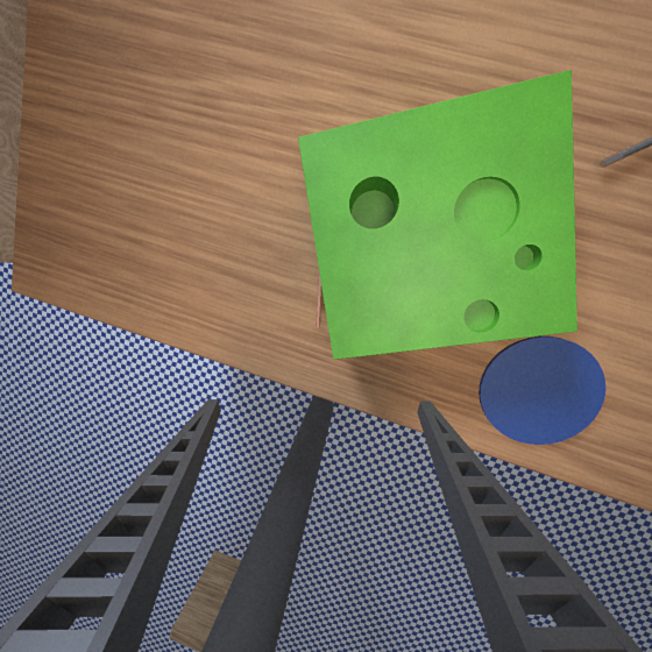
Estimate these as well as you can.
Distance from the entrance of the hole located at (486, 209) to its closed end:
0.4 cm
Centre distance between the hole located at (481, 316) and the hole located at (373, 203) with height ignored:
9.9 cm
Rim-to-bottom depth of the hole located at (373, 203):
3.0 cm
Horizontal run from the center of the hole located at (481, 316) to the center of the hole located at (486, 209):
6.4 cm
